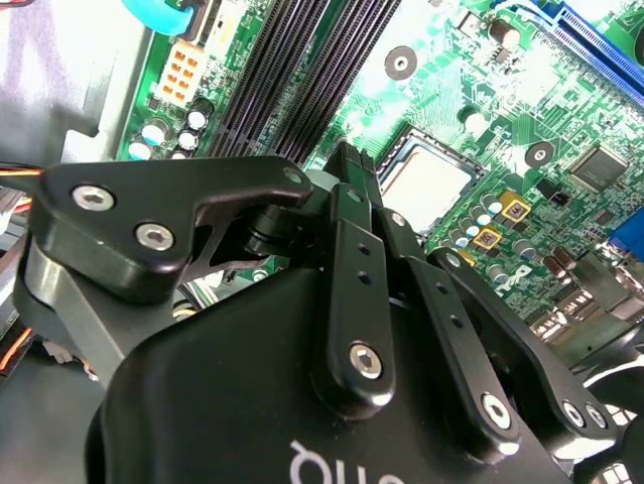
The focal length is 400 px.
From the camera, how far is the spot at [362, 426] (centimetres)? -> Somewhere near 6.5 centimetres.
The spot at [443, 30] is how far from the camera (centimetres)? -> Somewhere near 14.0 centimetres.
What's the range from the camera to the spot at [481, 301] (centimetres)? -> Depth: 11.5 centimetres.
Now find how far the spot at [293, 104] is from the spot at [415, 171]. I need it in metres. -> The distance is about 0.057 metres.
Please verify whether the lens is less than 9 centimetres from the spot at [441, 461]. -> yes
